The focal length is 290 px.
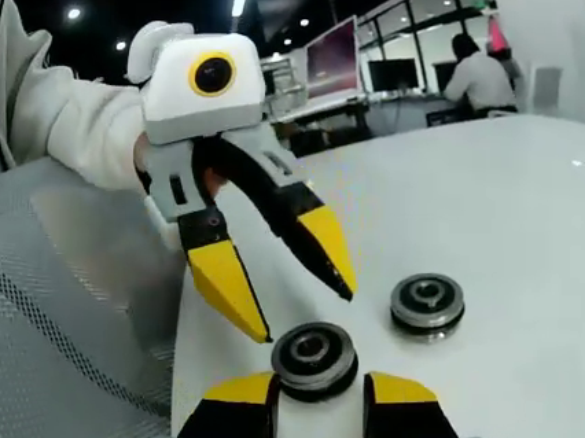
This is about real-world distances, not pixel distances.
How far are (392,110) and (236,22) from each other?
301.5 centimetres

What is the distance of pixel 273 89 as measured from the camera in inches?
146.47

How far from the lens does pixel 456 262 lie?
0.614ft

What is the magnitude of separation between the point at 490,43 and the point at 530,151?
219.4cm

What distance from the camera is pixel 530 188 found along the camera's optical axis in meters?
0.258

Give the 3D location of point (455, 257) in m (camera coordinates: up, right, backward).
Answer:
(-0.028, 0.123, -0.193)

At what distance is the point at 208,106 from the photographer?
0.154m

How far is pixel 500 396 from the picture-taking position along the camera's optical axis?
88 millimetres

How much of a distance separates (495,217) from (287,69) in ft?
18.575

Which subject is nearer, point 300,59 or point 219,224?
point 219,224

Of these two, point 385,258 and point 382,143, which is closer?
point 385,258

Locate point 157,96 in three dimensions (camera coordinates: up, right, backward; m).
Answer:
(0.067, -0.075, -0.137)

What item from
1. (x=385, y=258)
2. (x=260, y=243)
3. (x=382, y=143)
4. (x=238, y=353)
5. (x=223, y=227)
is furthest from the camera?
(x=382, y=143)

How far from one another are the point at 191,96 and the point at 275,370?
0.150 m

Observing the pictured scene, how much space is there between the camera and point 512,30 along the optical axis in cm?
145.7

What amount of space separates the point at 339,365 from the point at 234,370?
0.069 metres

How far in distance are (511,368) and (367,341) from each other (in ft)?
0.271

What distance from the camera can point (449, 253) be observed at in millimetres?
199

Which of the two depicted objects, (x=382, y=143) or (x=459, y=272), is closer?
(x=459, y=272)

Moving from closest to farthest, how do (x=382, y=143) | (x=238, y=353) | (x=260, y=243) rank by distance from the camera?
(x=238, y=353)
(x=260, y=243)
(x=382, y=143)

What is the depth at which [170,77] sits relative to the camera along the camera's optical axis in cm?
13.4

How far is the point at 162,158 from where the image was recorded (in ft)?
0.519

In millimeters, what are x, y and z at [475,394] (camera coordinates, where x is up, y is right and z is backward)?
(-80, 82, -94)
